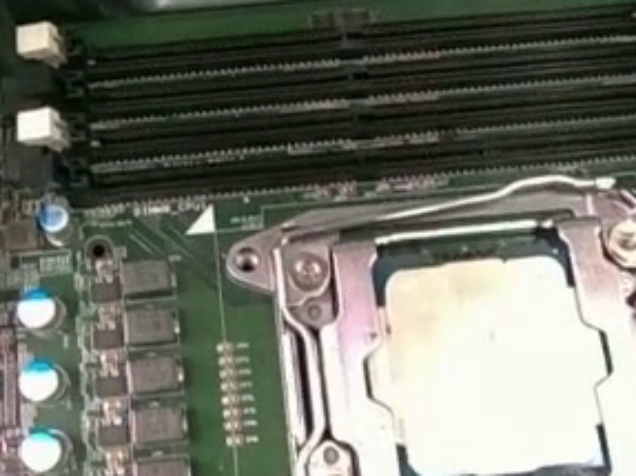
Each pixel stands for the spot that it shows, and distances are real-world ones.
### Point <397, 264> from point <5, 339>, distance?
Somewhere around 0.086 meters.

### quick q: point <58, 388> farther from cam than point <116, 45>? (Y/N)
N

### Straight-line distance, point <590, 415> to point <278, 151>?
0.087 meters

### What distance separates point <524, 131> from the camera?
Roughly 0.204 meters.

